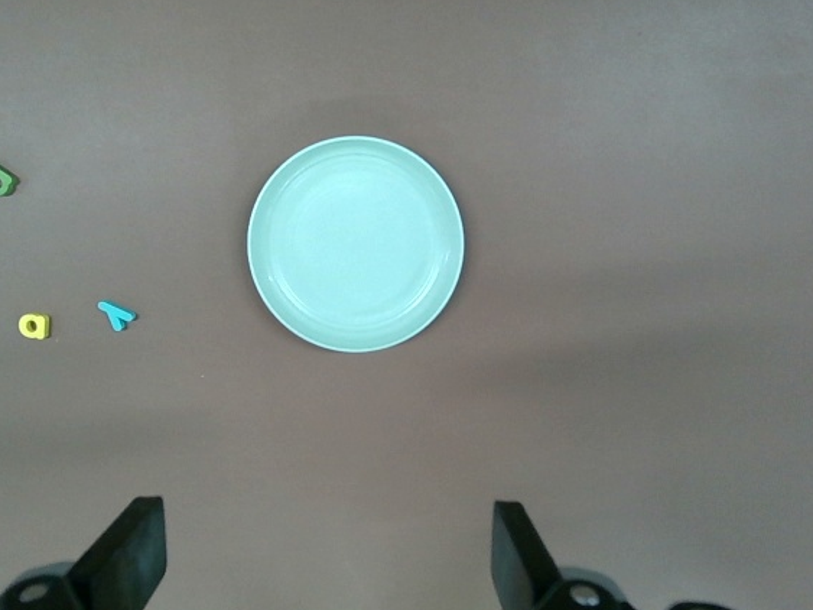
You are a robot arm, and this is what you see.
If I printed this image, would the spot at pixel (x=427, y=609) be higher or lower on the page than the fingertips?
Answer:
lower
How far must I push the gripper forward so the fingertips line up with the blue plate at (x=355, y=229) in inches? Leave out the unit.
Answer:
15
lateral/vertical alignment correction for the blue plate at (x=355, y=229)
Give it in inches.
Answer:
0 right, 4 up
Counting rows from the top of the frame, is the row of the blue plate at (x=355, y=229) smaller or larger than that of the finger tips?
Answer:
smaller
